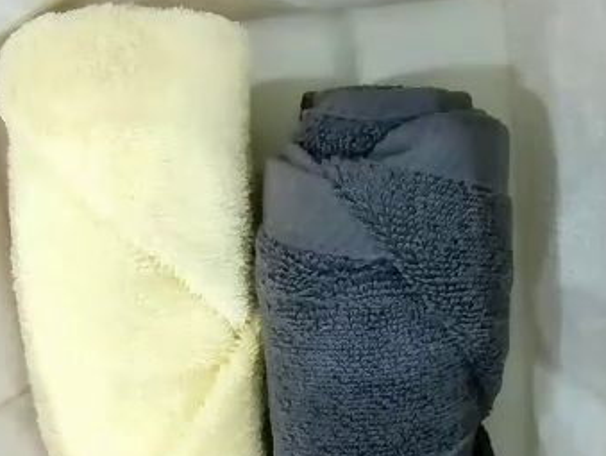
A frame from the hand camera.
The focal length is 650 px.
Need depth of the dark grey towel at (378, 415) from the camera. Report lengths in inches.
It's 6.5 inches away.

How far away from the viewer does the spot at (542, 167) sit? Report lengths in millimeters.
The camera is 208 millimeters from the spot at (542, 167).

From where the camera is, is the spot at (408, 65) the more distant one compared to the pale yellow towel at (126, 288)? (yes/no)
yes

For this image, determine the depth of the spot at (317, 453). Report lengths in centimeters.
17.2 centimeters from the camera.

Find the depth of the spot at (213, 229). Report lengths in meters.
The depth is 0.186 meters.

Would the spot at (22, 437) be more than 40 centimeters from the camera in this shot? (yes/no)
no

